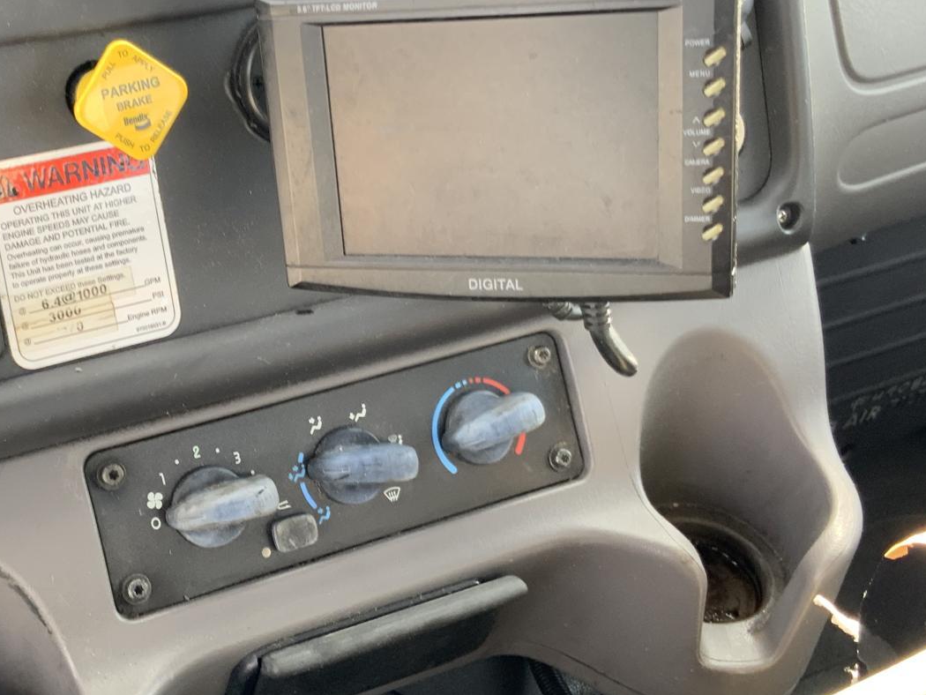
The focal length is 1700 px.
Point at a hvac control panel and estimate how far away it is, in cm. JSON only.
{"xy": [329, 470], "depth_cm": 68.8}
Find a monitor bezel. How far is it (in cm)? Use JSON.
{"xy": [479, 1], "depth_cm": 58.9}
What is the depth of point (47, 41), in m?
0.63
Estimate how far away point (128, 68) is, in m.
0.64
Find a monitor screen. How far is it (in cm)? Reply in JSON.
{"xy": [489, 91], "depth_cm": 60.4}
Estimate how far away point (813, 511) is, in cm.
77.3
